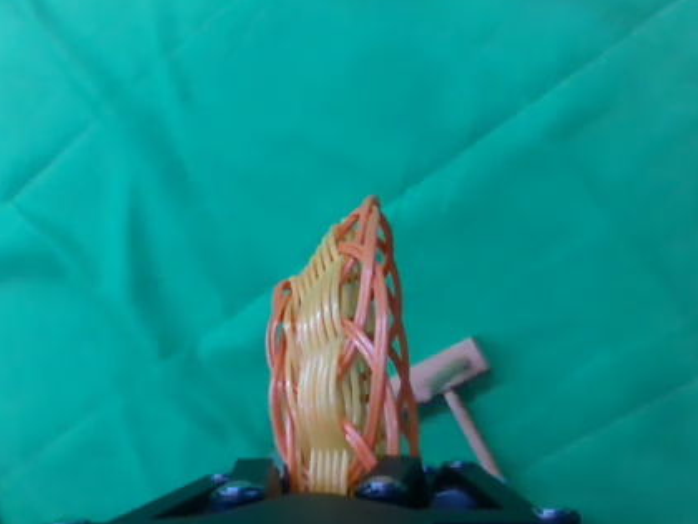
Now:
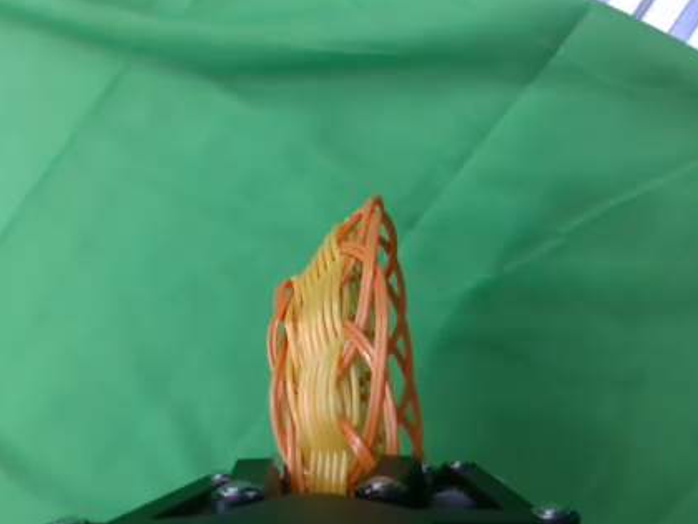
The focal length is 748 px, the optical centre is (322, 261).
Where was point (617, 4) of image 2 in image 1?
out of view
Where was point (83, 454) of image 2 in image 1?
[90, 21]
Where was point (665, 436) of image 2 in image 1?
[492, 84]
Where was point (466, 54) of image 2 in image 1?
out of view
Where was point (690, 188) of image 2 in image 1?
out of view
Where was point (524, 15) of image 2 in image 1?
out of view
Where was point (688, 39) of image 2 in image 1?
out of view
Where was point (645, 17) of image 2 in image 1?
out of view
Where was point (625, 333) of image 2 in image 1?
out of view
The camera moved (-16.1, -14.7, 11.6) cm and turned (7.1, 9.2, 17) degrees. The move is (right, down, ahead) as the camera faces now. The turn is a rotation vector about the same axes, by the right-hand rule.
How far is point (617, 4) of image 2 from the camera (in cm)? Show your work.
Match in image 1: out of view, so can't triangulate
Depth by eye ≈ 35.6 cm
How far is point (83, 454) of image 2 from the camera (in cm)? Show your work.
Match in image 1: (90, 21)
Lens distortion: small
Corrected for the turn = (90, 21) rotated by (-7.1, -9.2, -17) degrees = (-91, 204)
Disparity in y = 204 - 454 = -250 px
Pixels from centre = 204 - 261 = -57 px
Depth = (focal length × move down - pixels from centre × move ahead) / disparity = (748 × (-14.7) - (-57) × 11.6) / (-250) = (-10995.6 - (-661.2)) / (-250) = -10334.4 / (-250) = 41.3 cm
